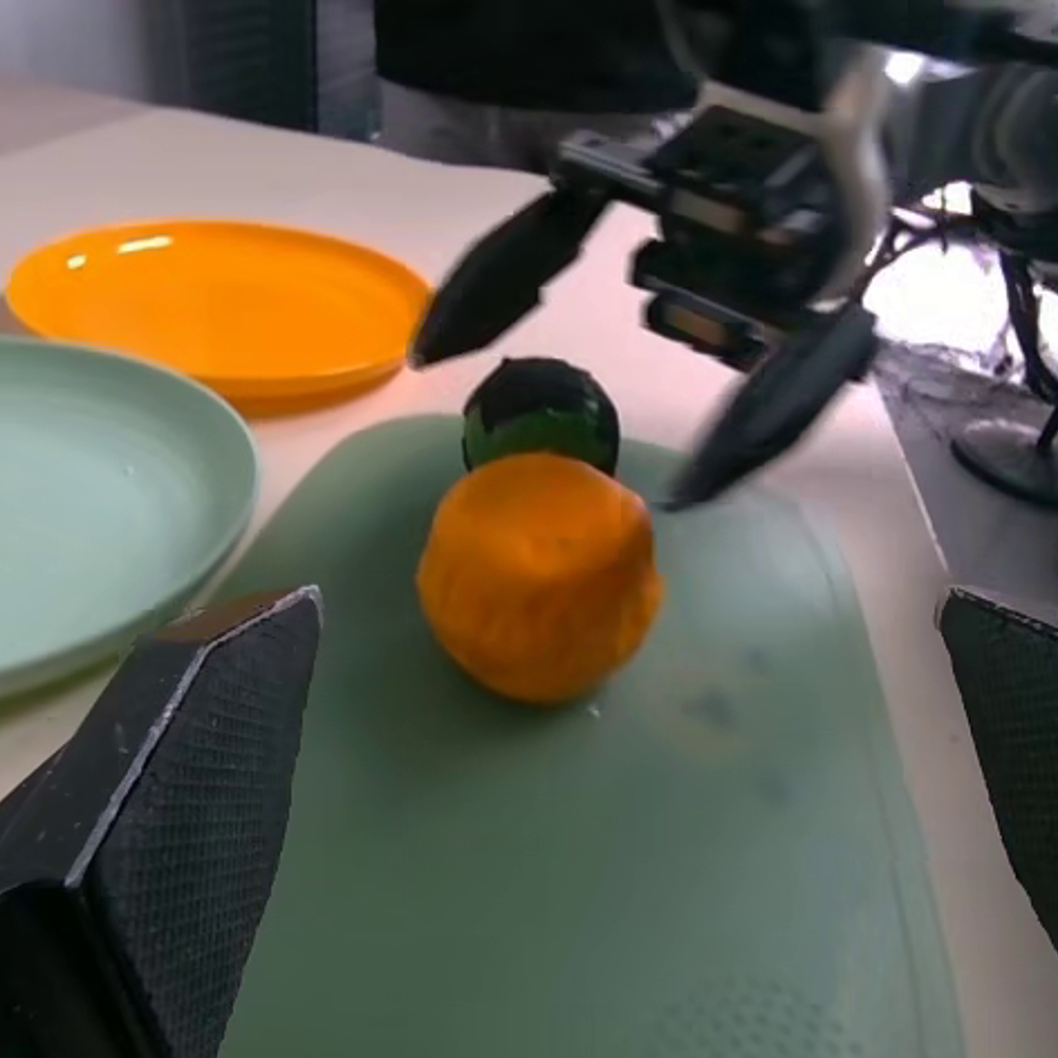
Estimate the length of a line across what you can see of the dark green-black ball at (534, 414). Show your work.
Physical span ≈ 5.4 cm
Opposite edges: (462, 413), (617, 416)
Span in the image = √((617 − 462)² + (416 − 413)²) = 155 px
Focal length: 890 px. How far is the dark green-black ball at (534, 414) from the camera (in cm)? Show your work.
Depth = focal length × physical span ÷ span in the image = 890 × 5.4 ÷ 155 = 31.0 cm
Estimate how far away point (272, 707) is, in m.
0.085
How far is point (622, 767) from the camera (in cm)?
24.0
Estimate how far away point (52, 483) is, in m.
0.305
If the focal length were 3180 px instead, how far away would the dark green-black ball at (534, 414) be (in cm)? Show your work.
Depth = focal length × physical span ÷ span in the image = 3180 × 5.4 ÷ 155 = 110.8 cm
